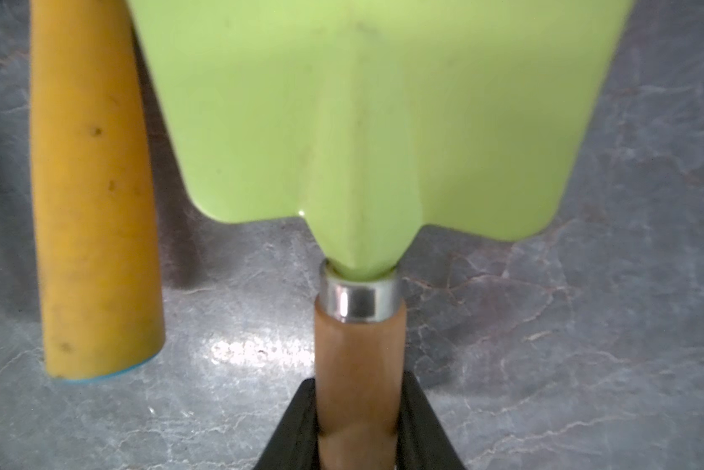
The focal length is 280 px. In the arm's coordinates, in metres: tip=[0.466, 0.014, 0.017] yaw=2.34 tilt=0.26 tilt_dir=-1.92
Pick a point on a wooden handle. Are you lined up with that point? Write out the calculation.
Wooden handle: pixel (348, 411)
Where the gripper would land: (358, 398)
Error right in the picture ≈ 0.000 m
Error up in the picture ≈ 0.018 m, after correcting for the viewing angle (in raw pixels, the point is below the landing spot)
Picture right, in the arm's axes = (cos(yaw), sin(yaw)) = (cos(2.34), sin(2.34)) = (-0.696, 0.718)
Picture up, in the arm's axes = (-sin(yaw), cos(yaw)) = (-0.718, -0.696)
Move = error right · picture right + error up · picture up = 0.000 · (-0.696, 0.718) + 0.018 · (-0.718, -0.696) = (-0.013, -0.013) m
Target = tip + move = (0.466, 0.014) + (-0.013, -0.013) = (0.453, 0.001) m
Distance to move = √((-0.013)² + (-0.013)²) = 0.018 m
Lined up (within 0.02 m)? 0.018 < 0.02, so yes
